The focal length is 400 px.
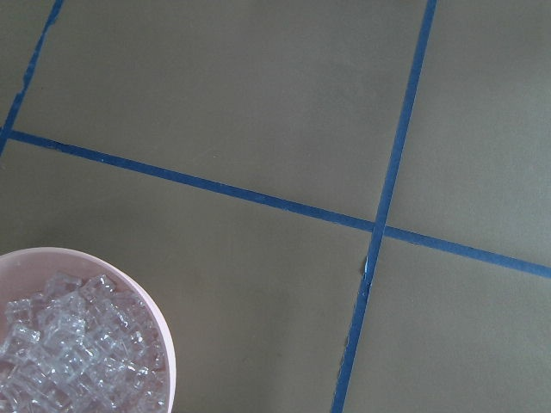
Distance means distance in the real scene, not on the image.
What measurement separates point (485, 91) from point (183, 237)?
34.2 centimetres

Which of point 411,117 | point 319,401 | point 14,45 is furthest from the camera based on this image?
point 14,45

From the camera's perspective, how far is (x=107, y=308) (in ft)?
1.130

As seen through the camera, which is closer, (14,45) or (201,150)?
(201,150)

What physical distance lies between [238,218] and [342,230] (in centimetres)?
10.4

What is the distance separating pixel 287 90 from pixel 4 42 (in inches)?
12.69

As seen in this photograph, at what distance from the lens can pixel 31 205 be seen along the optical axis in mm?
408

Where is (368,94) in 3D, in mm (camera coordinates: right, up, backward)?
(95, 116, -414)

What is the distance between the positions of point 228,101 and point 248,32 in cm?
8.3

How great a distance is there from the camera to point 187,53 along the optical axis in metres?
0.431

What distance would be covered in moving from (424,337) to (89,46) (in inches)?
18.08

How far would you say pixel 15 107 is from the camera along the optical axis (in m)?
0.428

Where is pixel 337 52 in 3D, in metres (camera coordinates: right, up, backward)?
(0.064, 0.162, -0.424)

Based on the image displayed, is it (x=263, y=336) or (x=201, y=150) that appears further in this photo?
(x=201, y=150)

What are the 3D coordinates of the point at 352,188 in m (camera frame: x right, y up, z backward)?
(0.076, 0.016, -0.397)

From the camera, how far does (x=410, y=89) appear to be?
1.356 ft

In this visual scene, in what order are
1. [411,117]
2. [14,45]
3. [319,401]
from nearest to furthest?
[319,401] → [411,117] → [14,45]

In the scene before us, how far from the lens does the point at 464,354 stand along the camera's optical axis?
0.367 m

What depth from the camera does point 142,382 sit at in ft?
1.095

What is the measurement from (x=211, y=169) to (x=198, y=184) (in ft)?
0.067

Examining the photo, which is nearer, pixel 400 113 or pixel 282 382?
pixel 282 382

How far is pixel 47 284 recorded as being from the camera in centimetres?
35.1

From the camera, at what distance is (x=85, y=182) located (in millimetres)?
410
